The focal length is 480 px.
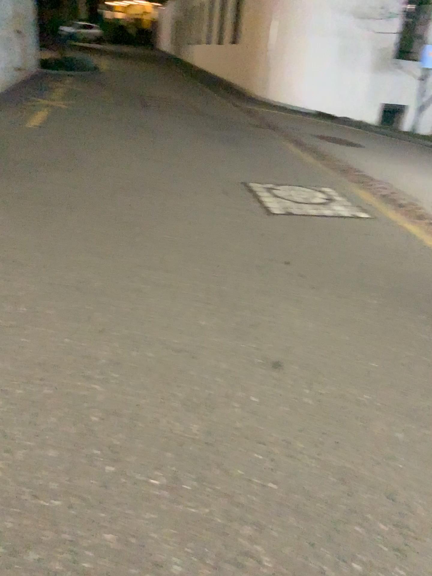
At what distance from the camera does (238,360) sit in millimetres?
2371

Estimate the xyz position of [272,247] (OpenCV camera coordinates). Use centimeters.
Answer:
(45, -27, 378)

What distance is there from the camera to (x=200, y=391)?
6.95 feet

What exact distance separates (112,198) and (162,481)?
3102 millimetres

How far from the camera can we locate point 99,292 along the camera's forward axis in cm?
277

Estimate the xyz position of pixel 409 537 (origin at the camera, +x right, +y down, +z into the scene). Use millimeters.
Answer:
(644, 849, 1585)

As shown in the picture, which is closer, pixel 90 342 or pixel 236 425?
pixel 236 425

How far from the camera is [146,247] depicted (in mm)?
3453

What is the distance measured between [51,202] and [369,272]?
2618mm

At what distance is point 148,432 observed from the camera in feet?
6.09

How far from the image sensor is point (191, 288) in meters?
2.99

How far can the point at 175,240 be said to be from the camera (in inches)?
144

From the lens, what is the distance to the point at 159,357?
90.6 inches

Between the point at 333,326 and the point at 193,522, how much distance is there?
1.56 meters

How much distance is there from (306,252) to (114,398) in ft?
7.36

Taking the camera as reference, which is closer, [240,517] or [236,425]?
[240,517]

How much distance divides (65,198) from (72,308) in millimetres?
1851

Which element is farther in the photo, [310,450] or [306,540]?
[310,450]

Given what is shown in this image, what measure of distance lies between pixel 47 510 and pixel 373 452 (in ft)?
4.07

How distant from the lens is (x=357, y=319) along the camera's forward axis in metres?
2.91

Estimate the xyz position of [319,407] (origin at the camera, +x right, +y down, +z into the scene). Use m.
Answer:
(0.46, 0.56, 2.13)

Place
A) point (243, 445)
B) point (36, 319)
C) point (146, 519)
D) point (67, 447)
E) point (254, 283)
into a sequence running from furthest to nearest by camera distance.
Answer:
point (254, 283), point (36, 319), point (243, 445), point (67, 447), point (146, 519)

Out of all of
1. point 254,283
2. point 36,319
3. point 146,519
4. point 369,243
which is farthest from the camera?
point 369,243
